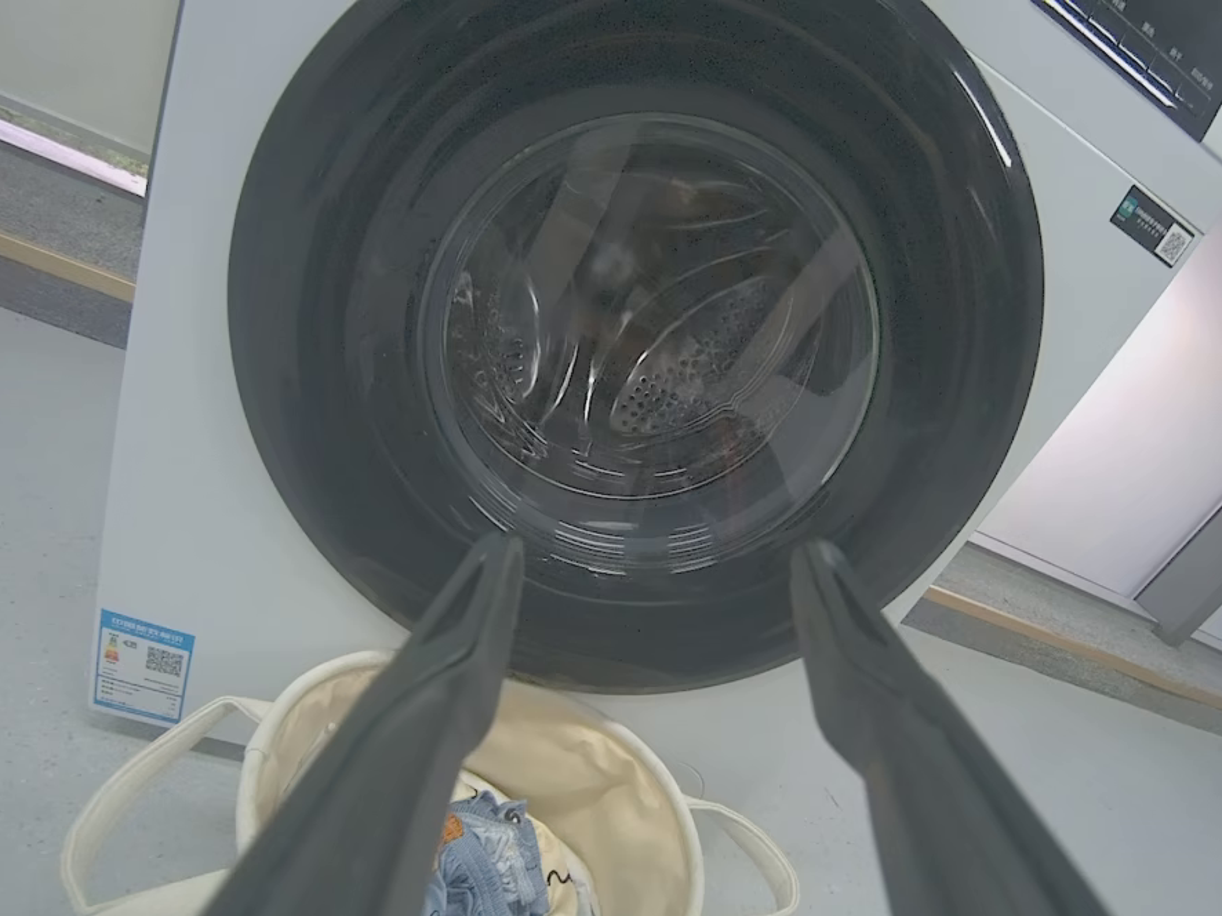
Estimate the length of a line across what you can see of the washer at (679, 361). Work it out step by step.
Actual size ≈ 64.4 cm
Edges: (127, 361), (1106, 361)
Size in pixels = 1106 - 127 = 979 px
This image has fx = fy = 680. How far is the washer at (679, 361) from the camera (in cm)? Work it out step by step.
Distance = focal length · actual size / size in pixels = 680 · 64.4 / 979 = 44.7 cm
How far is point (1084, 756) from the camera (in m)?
1.378
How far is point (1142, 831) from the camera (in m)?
1.234
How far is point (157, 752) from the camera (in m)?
0.420
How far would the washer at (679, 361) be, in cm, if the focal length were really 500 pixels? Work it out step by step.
Distance = focal length · actual size / size in pixels = 500 · 64.4 / 979 = 32.9 cm
